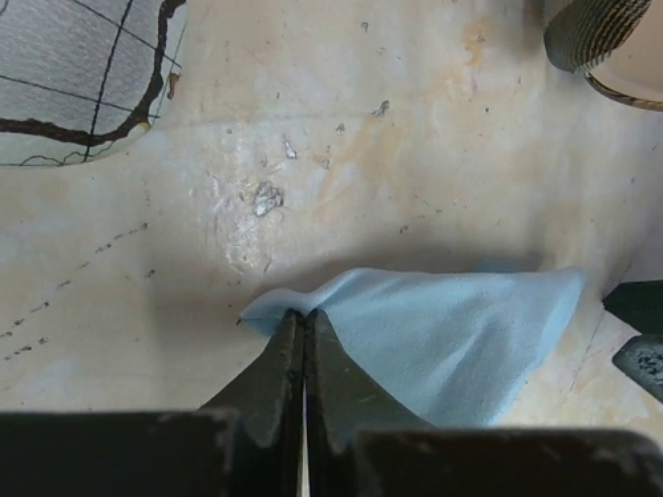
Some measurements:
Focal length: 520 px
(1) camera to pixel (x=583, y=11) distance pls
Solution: around 13.4 centimeters
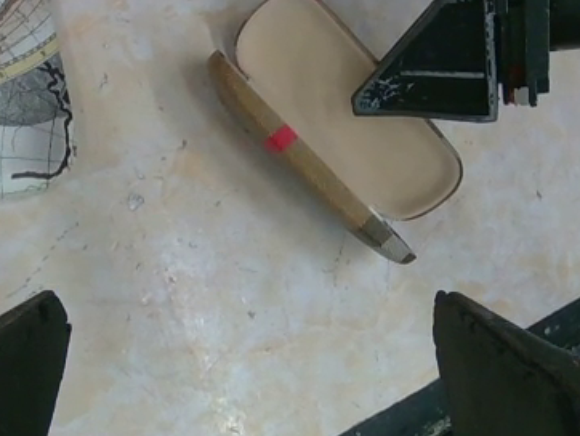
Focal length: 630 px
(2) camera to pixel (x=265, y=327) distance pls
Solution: around 35.3 centimeters
